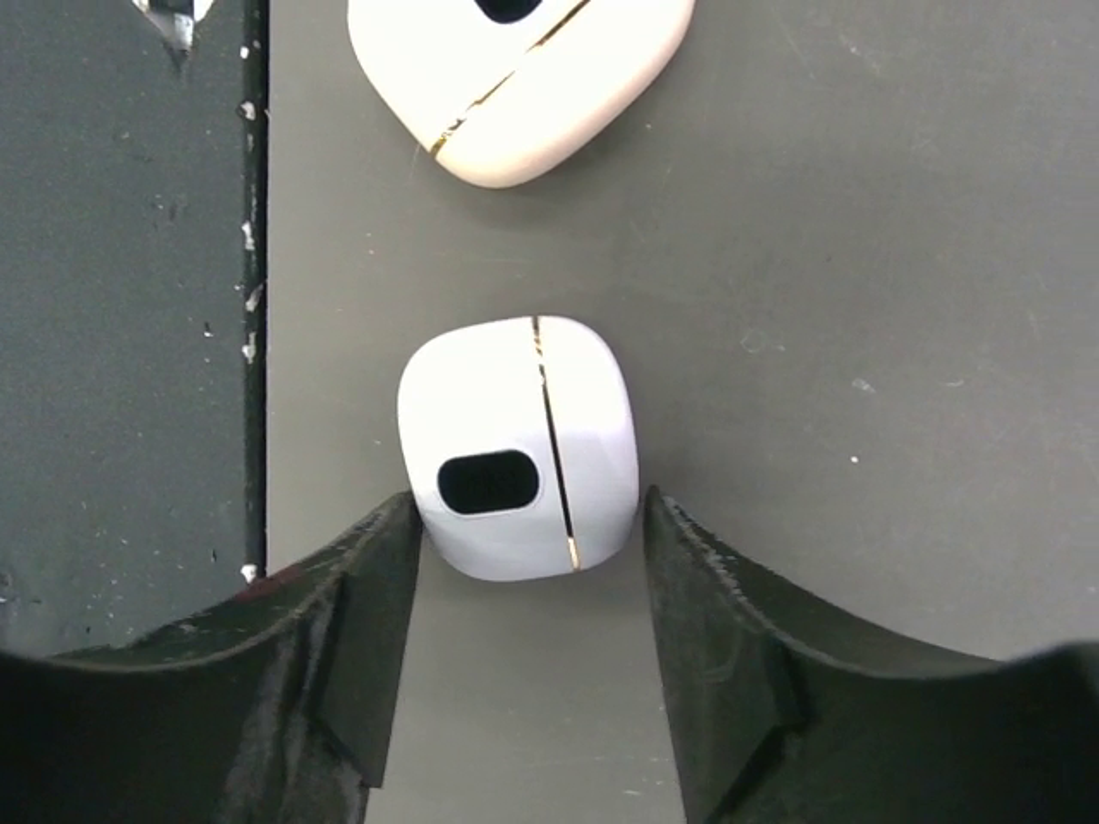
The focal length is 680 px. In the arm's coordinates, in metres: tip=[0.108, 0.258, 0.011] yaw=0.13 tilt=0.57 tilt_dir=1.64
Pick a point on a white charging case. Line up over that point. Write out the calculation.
White charging case: pixel (512, 407)
Going straight down, the gripper lands at: (532, 508)
Offset right in the image ≈ -0.005 m
Offset up in the image ≈ 0.027 m
Image right, in the arm's axes = (cos(yaw), sin(yaw)) = (cos(0.13), sin(0.13)) = (0.992, 0.130)
Image up, in the arm's axes = (-sin(yaw), cos(yaw)) = (-0.130, 0.992)
Move = offset right × image right + offset up × image up = -0.005 × (0.992, 0.130) + 0.027 × (-0.130, 0.992) = (-0.008, 0.026) m
New position = tip + move = (0.108, 0.258) + (-0.008, 0.026) = (0.100, 0.284) m
Distance to move = √((-0.008)² + 0.026²) = 0.027 m
Lined up already (within 0.02 m)? 0.027 ≥ 0.02, so no
